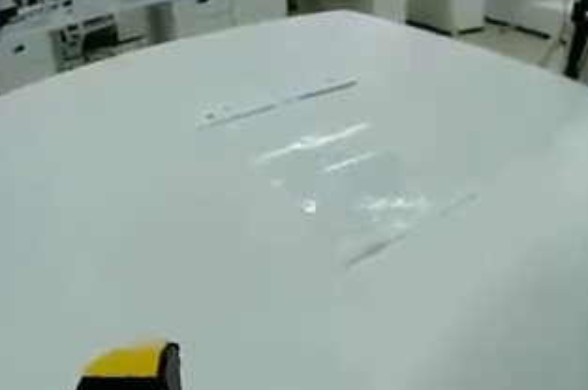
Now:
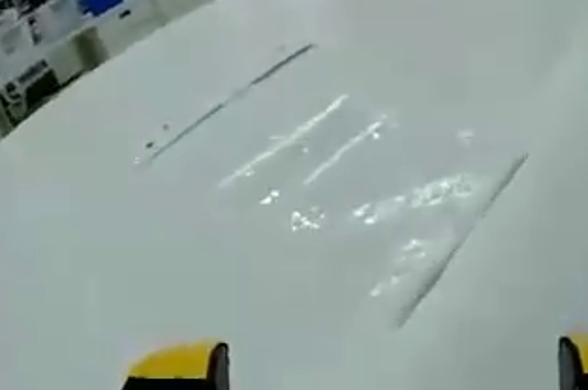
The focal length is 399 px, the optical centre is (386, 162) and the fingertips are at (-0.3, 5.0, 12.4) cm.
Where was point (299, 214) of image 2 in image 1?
[309, 200]
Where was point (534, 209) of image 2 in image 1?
[464, 228]
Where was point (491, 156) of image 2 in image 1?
[451, 190]
